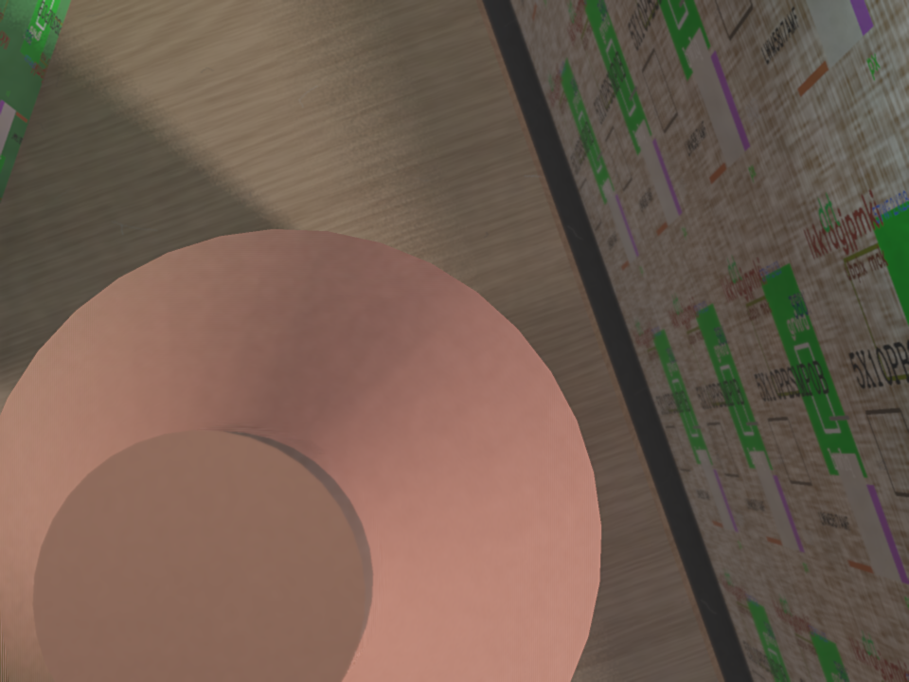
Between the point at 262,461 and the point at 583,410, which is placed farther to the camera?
the point at 583,410

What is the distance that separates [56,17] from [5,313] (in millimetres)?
86

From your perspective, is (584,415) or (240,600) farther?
(584,415)

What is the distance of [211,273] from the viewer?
212mm

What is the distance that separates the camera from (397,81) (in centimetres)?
46.2

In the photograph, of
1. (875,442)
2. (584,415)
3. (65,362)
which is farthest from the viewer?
(875,442)

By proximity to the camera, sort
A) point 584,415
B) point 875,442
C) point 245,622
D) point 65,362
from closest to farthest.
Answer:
point 245,622 < point 65,362 < point 584,415 < point 875,442

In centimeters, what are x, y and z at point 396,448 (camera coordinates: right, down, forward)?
(-0.7, 1.2, 18.1)

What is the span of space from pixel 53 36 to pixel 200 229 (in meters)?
0.07

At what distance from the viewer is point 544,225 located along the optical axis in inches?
18.09

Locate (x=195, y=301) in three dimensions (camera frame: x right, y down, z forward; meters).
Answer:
(-0.033, -0.005, 0.205)

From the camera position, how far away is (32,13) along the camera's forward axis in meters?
0.43

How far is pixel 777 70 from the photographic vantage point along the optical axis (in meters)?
0.56

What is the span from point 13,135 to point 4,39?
39 mm

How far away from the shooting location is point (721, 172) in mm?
692

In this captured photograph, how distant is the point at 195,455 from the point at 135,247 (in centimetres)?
32.3

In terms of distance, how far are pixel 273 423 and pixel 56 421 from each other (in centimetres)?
4.1

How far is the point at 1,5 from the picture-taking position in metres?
0.41

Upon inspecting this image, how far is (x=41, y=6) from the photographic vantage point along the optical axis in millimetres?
438

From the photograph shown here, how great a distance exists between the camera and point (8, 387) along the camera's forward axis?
1.495 feet

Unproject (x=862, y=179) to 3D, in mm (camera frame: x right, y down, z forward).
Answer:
(129, -51, 504)

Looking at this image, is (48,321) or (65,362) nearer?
(65,362)
